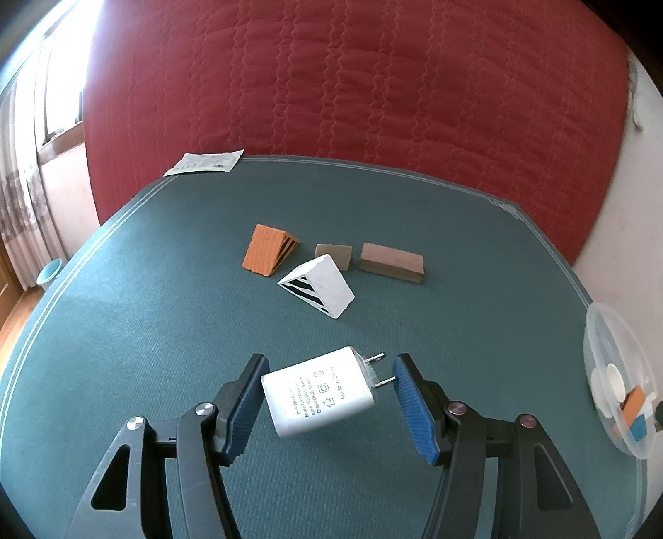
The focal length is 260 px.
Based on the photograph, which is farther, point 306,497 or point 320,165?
point 320,165

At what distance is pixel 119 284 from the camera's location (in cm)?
18.7

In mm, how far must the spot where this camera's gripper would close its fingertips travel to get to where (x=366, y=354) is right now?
48

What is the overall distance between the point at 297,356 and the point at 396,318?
0.08m

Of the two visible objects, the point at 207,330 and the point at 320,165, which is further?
the point at 320,165

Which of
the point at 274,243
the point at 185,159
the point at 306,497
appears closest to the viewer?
the point at 306,497

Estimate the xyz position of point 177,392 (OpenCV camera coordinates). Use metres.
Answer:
(-0.099, 0.065, 0.132)

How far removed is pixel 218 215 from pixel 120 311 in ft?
0.55

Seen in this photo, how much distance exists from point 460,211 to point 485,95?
0.33 metres

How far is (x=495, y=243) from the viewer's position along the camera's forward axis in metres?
0.32

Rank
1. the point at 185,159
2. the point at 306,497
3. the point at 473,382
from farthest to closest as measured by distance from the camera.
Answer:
the point at 185,159 → the point at 473,382 → the point at 306,497

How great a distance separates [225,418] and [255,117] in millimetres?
555

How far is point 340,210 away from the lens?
1.034 ft

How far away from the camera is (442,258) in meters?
0.27

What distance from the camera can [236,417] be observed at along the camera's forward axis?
7.4cm

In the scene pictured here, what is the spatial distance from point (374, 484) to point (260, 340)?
0.390 feet

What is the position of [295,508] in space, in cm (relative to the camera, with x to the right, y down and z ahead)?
(-2.0, 11.4, 9.6)

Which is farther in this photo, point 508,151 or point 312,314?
point 508,151

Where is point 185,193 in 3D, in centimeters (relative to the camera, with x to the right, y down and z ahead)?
(-22.8, -14.9, 32.7)

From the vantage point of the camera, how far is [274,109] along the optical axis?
1.385 feet

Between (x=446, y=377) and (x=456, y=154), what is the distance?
1.721ft

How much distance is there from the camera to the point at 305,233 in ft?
0.88

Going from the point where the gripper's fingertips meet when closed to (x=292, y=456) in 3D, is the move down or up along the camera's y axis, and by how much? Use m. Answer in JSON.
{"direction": "down", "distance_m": 0.057}

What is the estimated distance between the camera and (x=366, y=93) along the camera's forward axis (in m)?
0.40

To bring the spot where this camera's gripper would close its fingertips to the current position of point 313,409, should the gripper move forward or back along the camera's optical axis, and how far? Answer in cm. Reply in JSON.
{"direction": "back", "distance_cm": 3.6}

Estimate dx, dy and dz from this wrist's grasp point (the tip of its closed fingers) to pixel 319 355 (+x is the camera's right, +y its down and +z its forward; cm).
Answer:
(-0.9, 0.9, 3.7)

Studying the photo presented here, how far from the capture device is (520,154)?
0.44m
